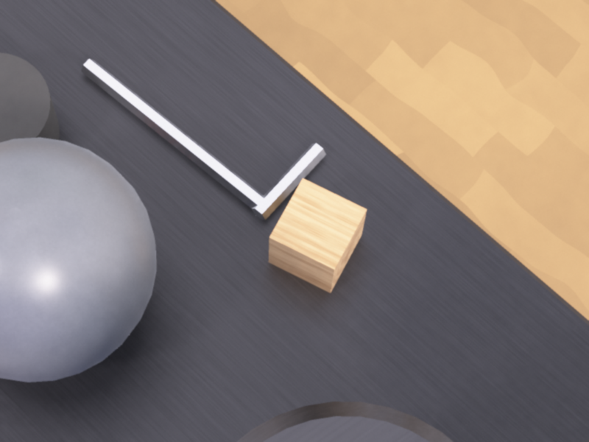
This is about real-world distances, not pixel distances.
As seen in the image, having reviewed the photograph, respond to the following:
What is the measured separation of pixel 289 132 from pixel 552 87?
3.488 feet

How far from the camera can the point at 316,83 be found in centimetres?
144.7

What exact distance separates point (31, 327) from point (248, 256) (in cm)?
8.6

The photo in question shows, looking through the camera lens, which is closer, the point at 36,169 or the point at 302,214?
the point at 36,169

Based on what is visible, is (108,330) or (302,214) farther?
(302,214)

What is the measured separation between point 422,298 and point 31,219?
126 millimetres

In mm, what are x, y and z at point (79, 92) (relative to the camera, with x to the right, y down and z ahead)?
(-68, -40, 435)

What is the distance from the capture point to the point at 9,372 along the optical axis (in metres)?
0.36

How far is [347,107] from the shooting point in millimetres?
1437

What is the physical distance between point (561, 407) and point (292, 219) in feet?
0.31

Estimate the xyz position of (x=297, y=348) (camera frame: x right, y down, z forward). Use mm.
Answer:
(1, 37, 406)

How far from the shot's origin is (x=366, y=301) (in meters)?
0.41

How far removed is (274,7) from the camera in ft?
4.85

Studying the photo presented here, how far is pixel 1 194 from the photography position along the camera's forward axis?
35.0 centimetres

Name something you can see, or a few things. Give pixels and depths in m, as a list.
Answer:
- block (316, 235): 0.397 m
- hex key (201, 154): 0.423 m

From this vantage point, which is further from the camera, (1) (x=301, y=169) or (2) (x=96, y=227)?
(1) (x=301, y=169)

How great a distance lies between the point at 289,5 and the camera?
4.857ft

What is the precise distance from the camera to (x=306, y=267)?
40.4cm
